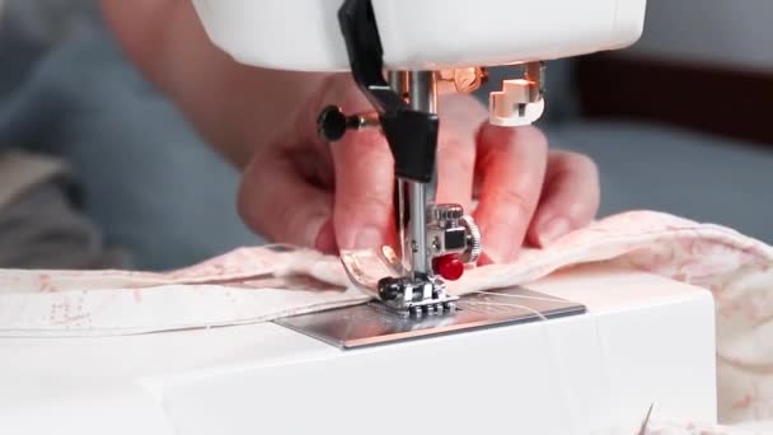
Prompt: What distance separates the metal shaft located at <415, 188> from the camera (centimetres)? Return JSON.
Response: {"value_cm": 59}

Prompt: What's the depth of the presser foot located at <415, 295> in this frame (centimetres)? Return JSON.
Response: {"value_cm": 59}

Prompt: Length of the metal needle plate located at <432, 323> (centimetres)? Return JSON.
Response: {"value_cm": 8}

Prompt: distance from camera to the metal needle plate located at <432, 323> (centimetres)? Return JSON.
Response: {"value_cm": 57}

